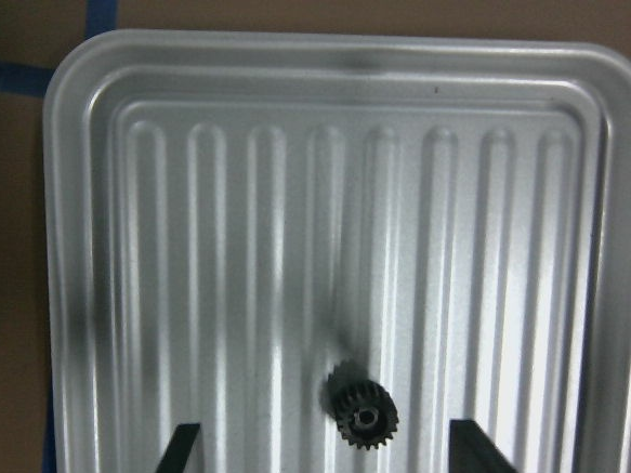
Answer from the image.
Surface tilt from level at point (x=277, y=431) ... 1 degree
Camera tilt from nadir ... 7 degrees
